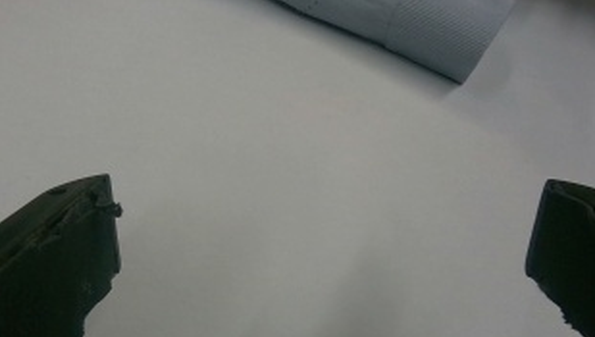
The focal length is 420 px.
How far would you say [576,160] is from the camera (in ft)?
0.77

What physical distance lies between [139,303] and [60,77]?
0.13m

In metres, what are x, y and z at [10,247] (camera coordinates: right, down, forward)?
(-0.043, 0.012, 0.061)

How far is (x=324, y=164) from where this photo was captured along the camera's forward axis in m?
0.20

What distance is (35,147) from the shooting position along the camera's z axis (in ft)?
0.59

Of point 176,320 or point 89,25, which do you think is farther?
point 89,25

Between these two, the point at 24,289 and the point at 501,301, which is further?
the point at 501,301

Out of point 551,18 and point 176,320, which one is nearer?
point 176,320

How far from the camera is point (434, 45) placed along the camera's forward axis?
0.25 m

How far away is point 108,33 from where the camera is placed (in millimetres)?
239

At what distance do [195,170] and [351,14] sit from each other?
0.14 m

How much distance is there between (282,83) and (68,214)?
176 mm

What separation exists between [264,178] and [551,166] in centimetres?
15.5

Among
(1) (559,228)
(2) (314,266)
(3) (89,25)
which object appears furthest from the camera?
(3) (89,25)

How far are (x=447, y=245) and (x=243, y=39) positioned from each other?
0.546 ft

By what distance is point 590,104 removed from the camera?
271mm

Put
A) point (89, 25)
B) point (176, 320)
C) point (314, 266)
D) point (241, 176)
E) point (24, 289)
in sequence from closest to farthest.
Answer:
point (24, 289), point (176, 320), point (314, 266), point (241, 176), point (89, 25)

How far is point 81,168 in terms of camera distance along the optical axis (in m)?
0.18

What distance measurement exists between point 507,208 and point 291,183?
10.4 centimetres

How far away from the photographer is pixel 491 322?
0.16 m

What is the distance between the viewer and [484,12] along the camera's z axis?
0.787ft

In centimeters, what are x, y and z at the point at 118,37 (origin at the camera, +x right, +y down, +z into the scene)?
(-10.4, -7.6, 23.9)

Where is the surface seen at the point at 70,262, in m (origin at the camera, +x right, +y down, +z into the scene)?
(-0.040, 0.017, 0.071)
